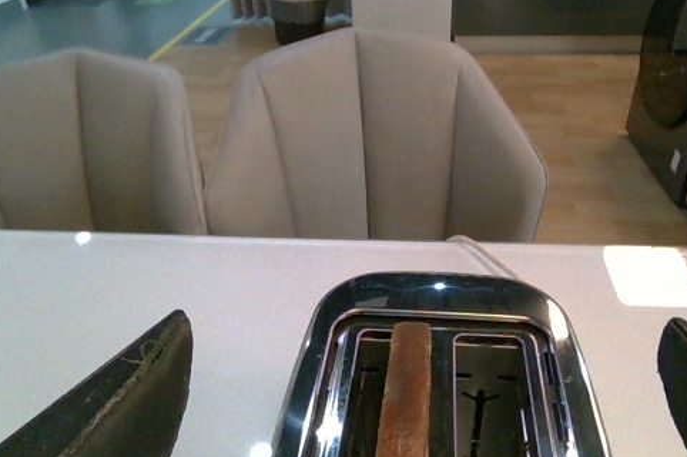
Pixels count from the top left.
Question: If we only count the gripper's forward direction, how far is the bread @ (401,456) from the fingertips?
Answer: About 5.4 cm along the axis.

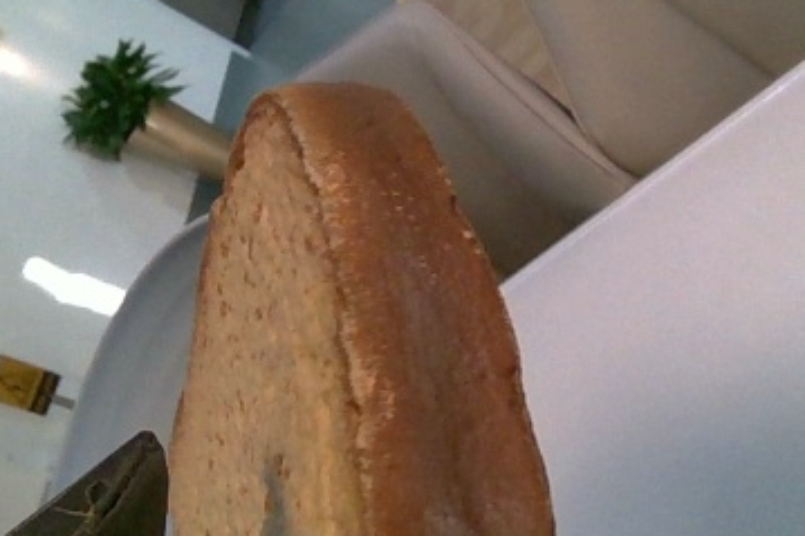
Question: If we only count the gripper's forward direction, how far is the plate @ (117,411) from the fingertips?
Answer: About 14.0 cm along the axis.

